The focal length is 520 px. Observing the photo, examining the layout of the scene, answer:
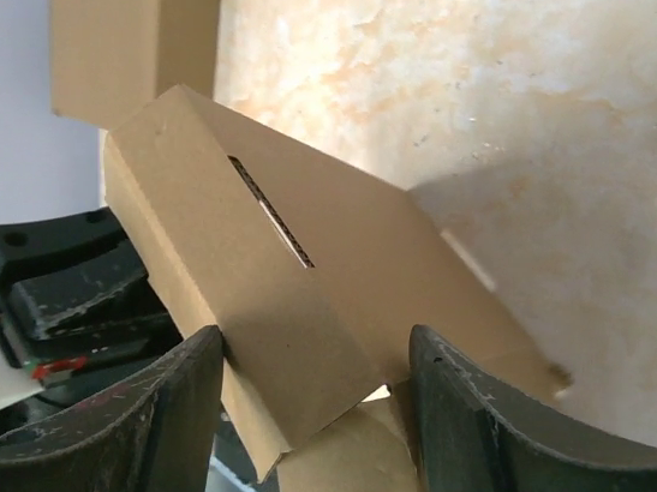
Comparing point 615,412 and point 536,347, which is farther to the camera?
point 536,347

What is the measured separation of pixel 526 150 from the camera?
0.295 m

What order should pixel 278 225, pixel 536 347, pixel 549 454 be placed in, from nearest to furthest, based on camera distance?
pixel 549 454 < pixel 278 225 < pixel 536 347

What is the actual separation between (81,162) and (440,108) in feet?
1.872

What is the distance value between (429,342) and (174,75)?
419 millimetres

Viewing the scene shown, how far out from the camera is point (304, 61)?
0.412 m

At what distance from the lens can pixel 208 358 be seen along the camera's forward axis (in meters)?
0.123

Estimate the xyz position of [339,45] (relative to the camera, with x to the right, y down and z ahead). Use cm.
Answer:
(0.8, -14.8, 38.5)

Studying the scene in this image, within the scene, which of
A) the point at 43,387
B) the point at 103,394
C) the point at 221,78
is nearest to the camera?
the point at 103,394

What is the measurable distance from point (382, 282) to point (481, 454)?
100 millimetres

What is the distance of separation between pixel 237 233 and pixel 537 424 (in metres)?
0.093

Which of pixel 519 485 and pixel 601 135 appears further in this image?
pixel 601 135

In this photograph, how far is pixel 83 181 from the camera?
0.732m

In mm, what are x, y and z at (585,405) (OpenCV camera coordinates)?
(143, 88, 283)

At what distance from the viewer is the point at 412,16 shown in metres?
0.339

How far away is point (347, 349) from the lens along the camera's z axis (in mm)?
130

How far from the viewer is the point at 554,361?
0.294 m

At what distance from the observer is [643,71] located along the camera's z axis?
0.823ft

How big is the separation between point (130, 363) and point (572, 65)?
0.863ft

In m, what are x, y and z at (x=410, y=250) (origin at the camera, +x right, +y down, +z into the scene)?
(0.038, 0.002, 0.243)

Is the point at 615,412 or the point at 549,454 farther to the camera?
the point at 615,412

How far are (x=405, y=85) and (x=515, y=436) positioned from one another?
1.015 feet

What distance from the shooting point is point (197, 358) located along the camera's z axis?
0.374ft
